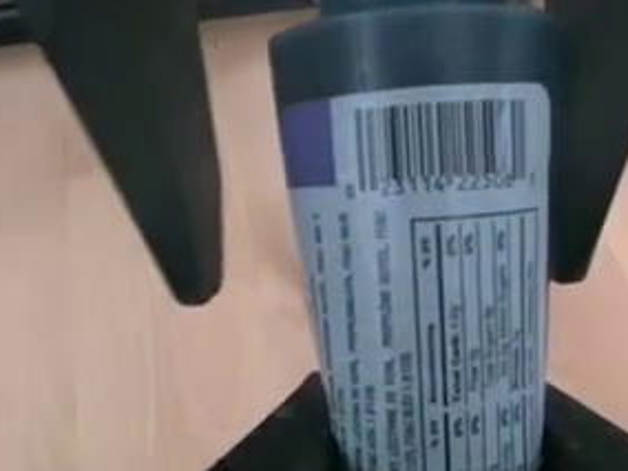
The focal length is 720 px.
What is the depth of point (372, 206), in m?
0.075
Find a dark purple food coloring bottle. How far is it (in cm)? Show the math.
Pixel: (423, 239)
Edge pixels: (306, 290), (547, 290)
Apparent span = 547 - 306 = 241 px
True span ≈ 2.7 cm
Distance = focal length · true span / apparent span = 720 · 2.7 / 241 = 8.1 cm
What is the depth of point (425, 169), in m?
0.073
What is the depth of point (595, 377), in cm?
35.0
